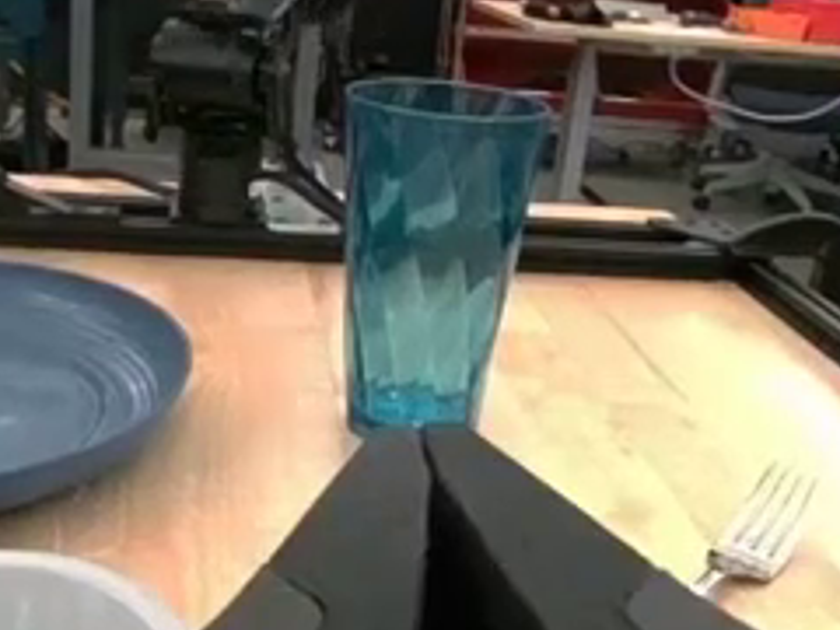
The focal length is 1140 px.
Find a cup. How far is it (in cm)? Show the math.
Position in the image: (449, 141)
Opposite edges: (348, 255), (516, 255)
Apparent size = 516 − 348 = 168 px
True size ≈ 7.2 cm
Distance from the camera = focal length × true size ÷ apparent size = 1140 × 7.2 ÷ 168 = 48.9 cm
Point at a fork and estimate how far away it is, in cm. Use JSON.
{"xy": [754, 551], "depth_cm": 44.3}
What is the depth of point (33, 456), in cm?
46.6
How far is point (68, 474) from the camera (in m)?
0.43
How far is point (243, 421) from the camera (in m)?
0.52
